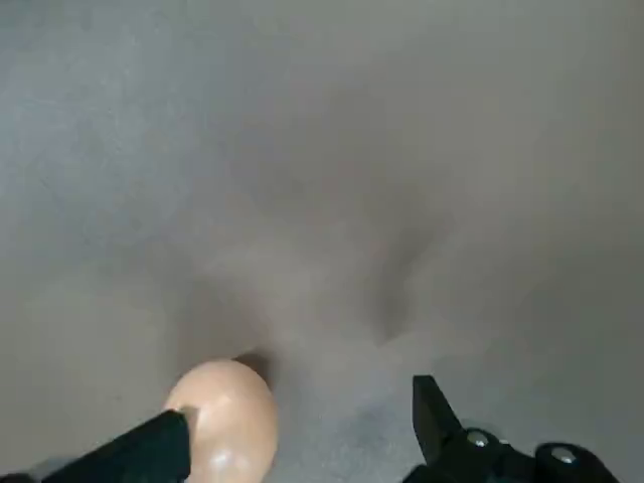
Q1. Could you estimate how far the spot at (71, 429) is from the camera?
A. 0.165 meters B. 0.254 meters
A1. A

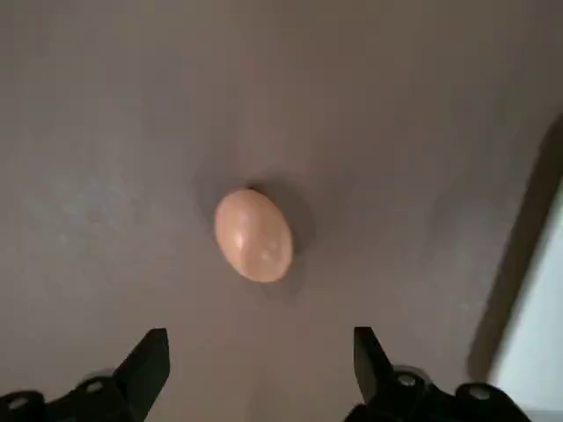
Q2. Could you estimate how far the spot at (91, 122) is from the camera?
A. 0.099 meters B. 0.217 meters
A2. B

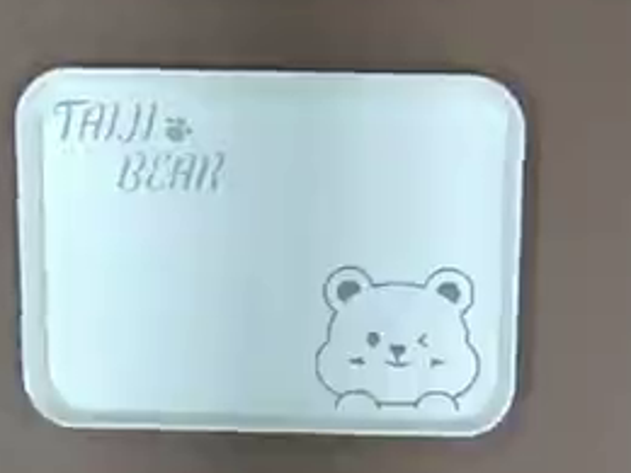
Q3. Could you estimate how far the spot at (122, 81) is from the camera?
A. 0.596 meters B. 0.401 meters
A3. A

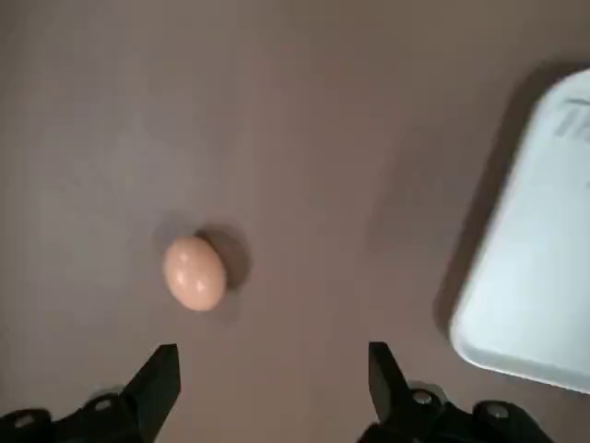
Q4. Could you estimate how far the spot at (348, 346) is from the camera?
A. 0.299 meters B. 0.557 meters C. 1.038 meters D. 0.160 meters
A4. A

